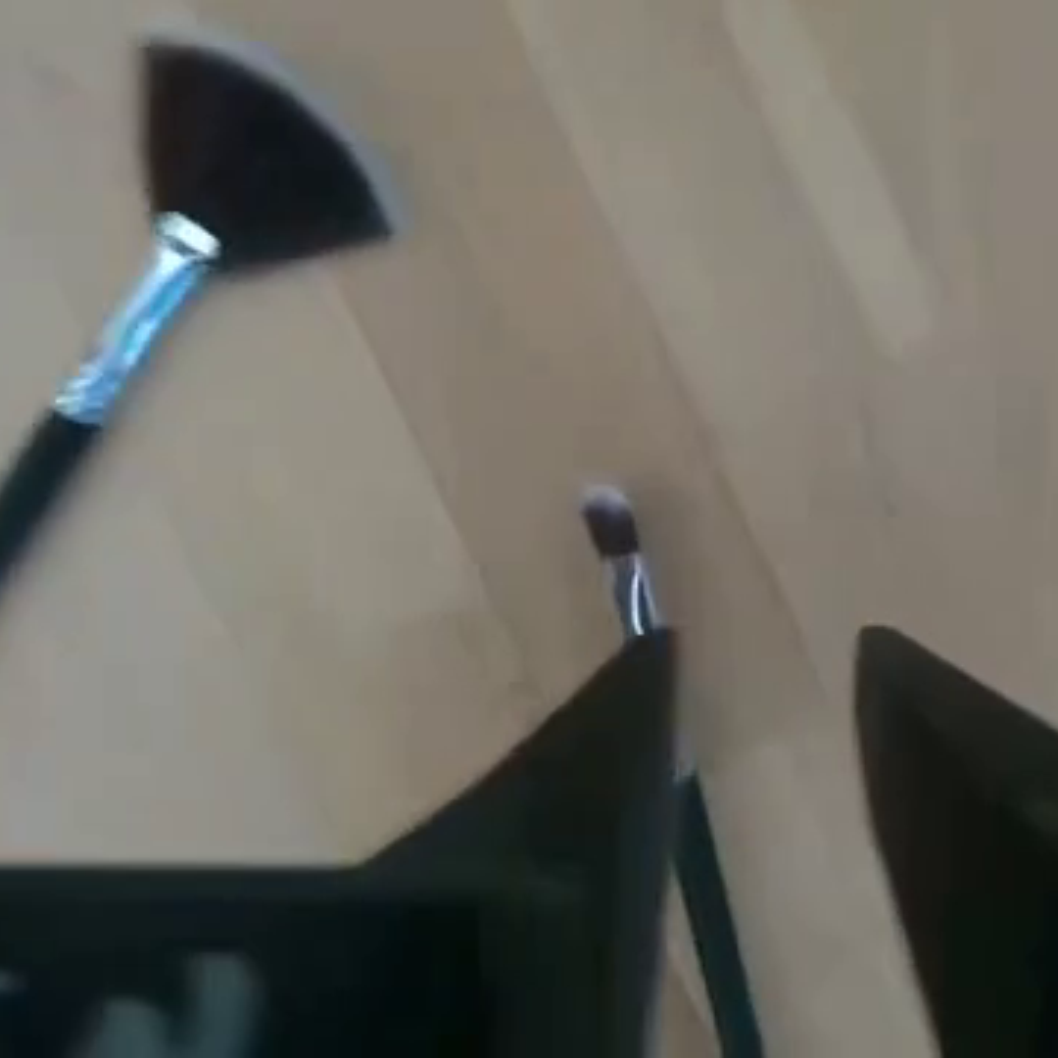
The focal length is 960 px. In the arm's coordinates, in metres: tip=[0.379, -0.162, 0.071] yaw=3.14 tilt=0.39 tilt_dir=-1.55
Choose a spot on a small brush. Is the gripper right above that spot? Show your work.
Small brush: at (621, 574)
Spot straight below the gripper: (728, 641)
Offset right in the picture: about -0.020 m
Offset up in the picture: about 0.012 m
Picture right, in the arm's axes = (cos(yaw), sin(yaw)) = (cos(3.14), sin(3.14)) = (-1.000, 0.002)
Picture up, in the arm's axes = (-sin(yaw), cos(yaw)) = (-0.002, -1.000)
Move = offset right * picture right + offset up * picture up = -0.020 * (-1.000, 0.002) + 0.012 * (-0.002, -1.000) = (0.020, -0.012) m
Target = tip + move = (0.379, -0.162) + (0.020, -0.012) = (0.399, -0.174) m
Length of the move = sqrt(0.020^2 + (-0.012)^2) = 0.023 m
Lined up (within 0.02 m)? 0.023 >= 0.02, so no
